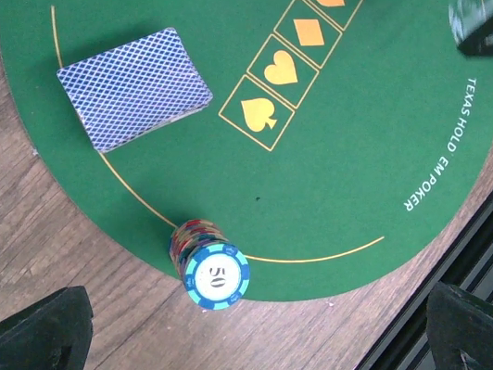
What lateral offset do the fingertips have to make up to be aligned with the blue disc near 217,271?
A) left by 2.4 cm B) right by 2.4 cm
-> A) left by 2.4 cm
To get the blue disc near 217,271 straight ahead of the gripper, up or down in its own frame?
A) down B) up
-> A) down
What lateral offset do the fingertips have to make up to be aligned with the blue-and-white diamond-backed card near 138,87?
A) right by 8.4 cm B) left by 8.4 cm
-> B) left by 8.4 cm
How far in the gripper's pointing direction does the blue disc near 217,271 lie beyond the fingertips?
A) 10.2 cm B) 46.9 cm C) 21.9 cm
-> A) 10.2 cm
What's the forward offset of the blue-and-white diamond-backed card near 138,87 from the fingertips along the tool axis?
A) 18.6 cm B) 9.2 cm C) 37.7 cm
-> A) 18.6 cm
